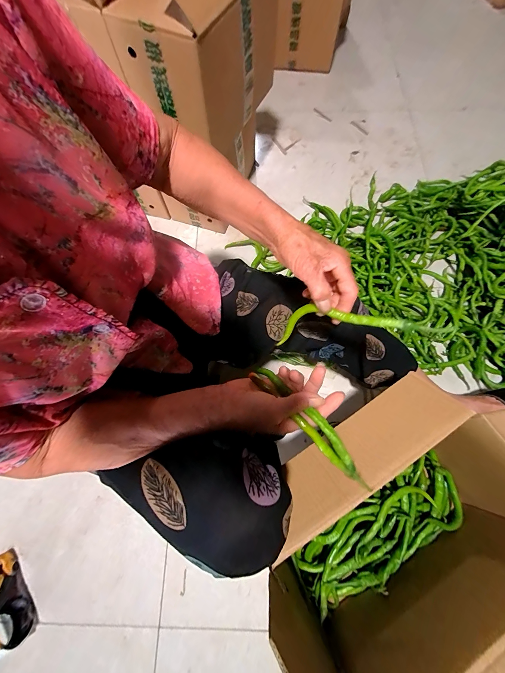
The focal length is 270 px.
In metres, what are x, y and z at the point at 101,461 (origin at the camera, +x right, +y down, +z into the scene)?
(-0.173, 0.143, 0.304)

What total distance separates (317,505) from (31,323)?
385mm

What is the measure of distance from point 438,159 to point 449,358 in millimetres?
793

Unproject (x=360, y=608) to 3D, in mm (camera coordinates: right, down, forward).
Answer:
(184, 465, 454)

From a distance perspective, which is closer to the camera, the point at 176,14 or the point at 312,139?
the point at 176,14

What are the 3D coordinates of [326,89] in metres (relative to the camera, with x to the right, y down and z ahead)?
(0.321, -1.074, 1.156)

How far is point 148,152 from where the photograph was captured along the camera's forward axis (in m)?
0.311

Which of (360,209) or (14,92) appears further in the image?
(360,209)

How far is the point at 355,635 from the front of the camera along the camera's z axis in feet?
1.358

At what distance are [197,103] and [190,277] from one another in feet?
1.340

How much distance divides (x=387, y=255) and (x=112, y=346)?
30.85 inches

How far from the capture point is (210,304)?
465 millimetres

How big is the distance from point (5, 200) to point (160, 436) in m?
0.250

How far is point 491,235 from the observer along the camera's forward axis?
77.2cm

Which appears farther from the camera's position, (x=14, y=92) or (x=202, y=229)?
(x=202, y=229)

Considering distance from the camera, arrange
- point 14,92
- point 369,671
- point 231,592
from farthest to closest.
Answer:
point 231,592, point 369,671, point 14,92

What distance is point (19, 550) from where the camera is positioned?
66.8 cm

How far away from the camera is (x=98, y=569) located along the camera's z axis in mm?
625

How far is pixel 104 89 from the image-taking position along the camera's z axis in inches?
9.20

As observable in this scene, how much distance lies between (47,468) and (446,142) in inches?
58.71

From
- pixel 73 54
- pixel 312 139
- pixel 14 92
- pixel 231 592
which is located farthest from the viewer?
pixel 312 139

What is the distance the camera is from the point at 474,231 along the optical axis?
2.627 feet

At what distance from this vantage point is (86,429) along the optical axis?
0.306 metres
